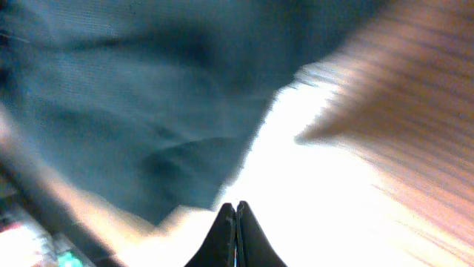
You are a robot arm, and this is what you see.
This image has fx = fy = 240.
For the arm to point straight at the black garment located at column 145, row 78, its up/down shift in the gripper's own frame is 4 centimeters up.
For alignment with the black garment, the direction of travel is left.
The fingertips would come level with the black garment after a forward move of 6 centimeters.
